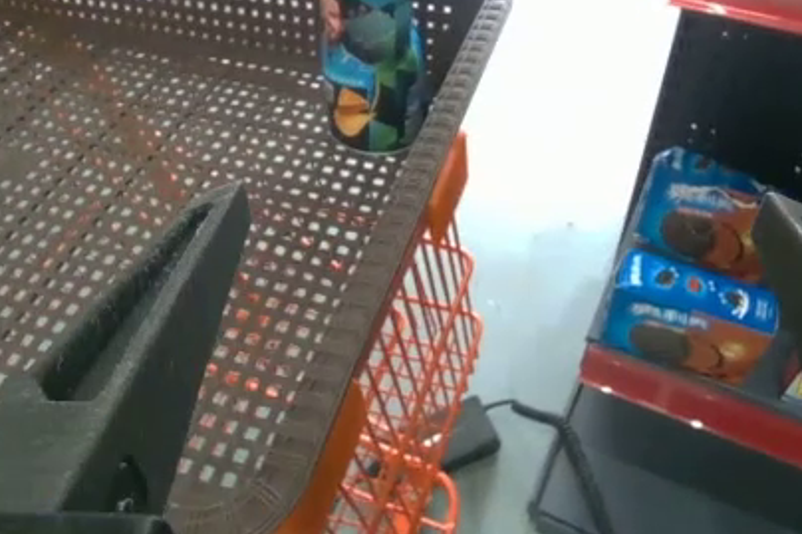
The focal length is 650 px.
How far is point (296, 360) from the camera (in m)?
0.306
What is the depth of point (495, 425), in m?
1.107
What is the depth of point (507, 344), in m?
1.256
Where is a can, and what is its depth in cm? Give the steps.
Pixel: (372, 4)
Edge pixels: (320, 18), (412, 16)
Apparent size = sqrt((412 - 320)^2 + (18 - 16)^2) = 92 px
True size ≈ 4.7 cm
Distance = focal length * true size / apparent size = 650 * 4.7 / 92 = 33.2 cm
